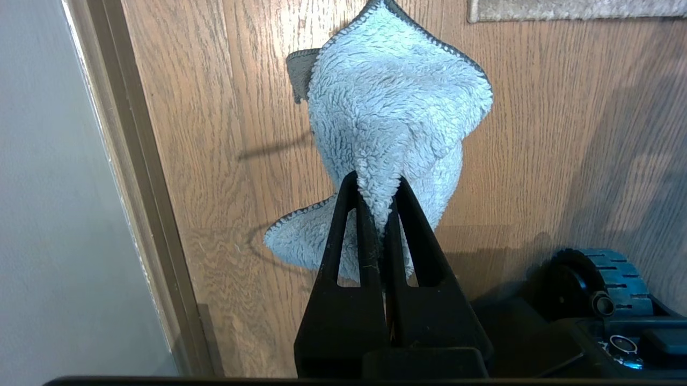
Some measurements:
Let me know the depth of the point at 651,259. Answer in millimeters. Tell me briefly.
Looks like 538 millimeters.
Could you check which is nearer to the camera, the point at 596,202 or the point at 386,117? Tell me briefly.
The point at 386,117 is closer.
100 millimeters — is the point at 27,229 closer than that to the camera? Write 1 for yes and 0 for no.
0
